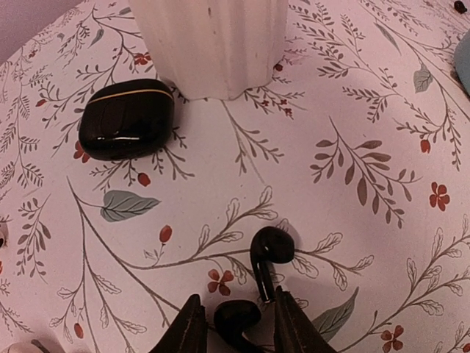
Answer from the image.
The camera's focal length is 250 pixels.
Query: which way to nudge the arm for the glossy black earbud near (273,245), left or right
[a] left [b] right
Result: [b]
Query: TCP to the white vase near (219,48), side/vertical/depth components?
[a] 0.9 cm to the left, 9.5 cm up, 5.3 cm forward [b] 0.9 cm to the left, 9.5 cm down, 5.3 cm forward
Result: [a]
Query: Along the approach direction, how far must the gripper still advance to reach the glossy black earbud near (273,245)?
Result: 1.3 cm
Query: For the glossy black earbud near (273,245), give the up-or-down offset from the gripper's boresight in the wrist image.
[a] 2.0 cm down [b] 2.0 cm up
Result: [b]
